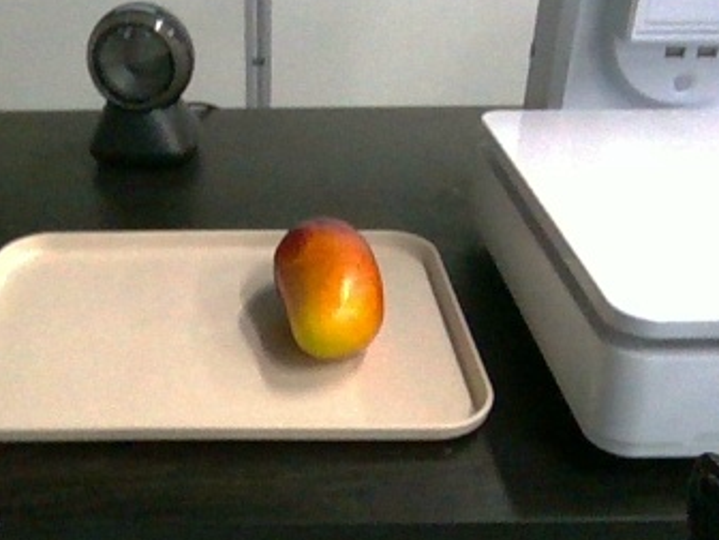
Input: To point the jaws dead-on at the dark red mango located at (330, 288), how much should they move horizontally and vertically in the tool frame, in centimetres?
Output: Right: 3.1 centimetres and down: 16.2 centimetres.
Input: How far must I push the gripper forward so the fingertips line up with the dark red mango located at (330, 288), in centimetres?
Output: About 33.0 centimetres.
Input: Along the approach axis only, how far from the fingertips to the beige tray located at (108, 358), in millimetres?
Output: About 336 millimetres.
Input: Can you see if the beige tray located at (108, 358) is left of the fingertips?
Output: Yes.
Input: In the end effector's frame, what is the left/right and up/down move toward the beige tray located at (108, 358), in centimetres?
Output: Left: 9.5 centimetres and down: 21.2 centimetres.
